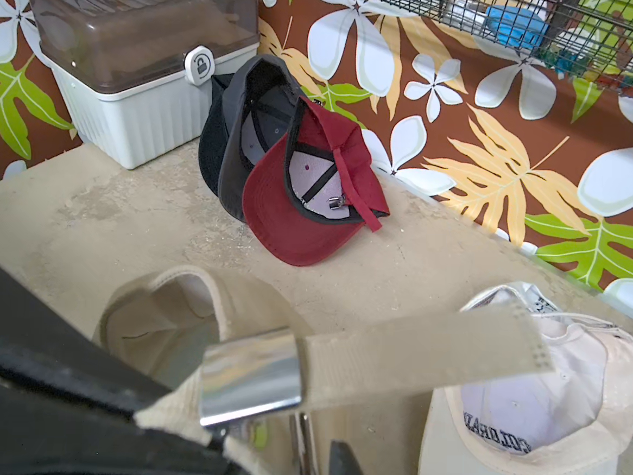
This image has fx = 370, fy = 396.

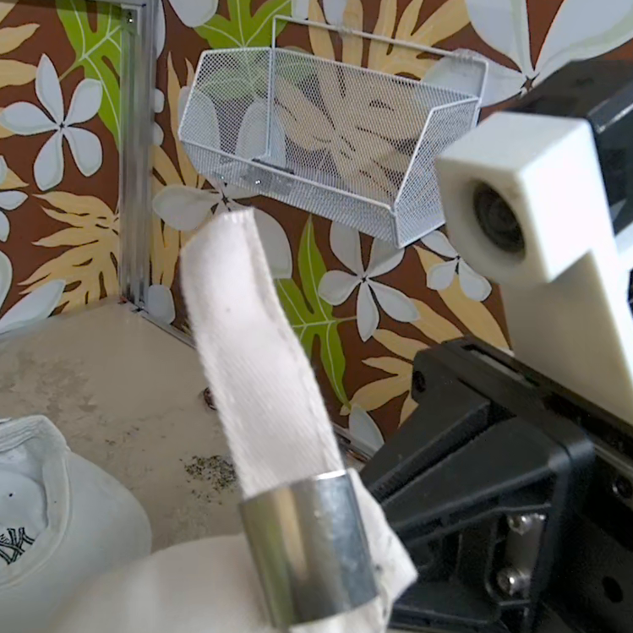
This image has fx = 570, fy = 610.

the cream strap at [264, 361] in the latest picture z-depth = 8.9 centimetres.
